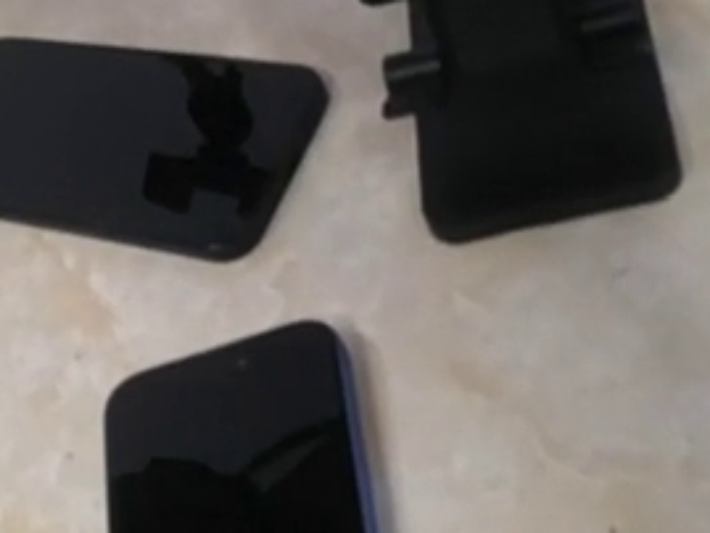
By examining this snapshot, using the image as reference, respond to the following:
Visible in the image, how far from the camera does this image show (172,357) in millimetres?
381

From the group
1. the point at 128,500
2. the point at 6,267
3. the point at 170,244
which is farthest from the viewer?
the point at 6,267

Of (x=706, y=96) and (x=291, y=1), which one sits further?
(x=291, y=1)

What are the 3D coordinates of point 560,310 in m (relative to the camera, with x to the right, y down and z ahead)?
(0.053, 0.011, 0.348)

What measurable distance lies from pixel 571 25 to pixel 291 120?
3.97 inches

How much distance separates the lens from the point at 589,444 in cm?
32.4

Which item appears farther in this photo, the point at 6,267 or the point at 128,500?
the point at 6,267

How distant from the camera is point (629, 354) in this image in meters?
0.334

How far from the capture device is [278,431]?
0.343 m

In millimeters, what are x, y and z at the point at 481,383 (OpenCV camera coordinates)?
(32, 30, 343)

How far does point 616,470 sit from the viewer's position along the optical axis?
0.318 meters

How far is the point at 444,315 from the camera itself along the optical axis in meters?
0.359

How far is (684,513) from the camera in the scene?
12.06 inches

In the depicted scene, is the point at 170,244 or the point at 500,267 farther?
the point at 170,244

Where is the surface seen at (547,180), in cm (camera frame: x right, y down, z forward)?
(5.2, -2.3, 36.3)

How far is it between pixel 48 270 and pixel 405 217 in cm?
11.7

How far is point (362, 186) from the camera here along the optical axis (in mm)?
394

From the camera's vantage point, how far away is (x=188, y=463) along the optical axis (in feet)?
1.138

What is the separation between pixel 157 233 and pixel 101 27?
113 millimetres

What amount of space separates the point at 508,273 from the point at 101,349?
0.400ft

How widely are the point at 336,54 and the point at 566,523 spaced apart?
0.594ft

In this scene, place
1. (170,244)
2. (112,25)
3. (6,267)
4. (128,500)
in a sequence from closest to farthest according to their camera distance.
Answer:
1. (128,500)
2. (170,244)
3. (6,267)
4. (112,25)

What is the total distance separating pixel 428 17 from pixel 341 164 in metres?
0.064
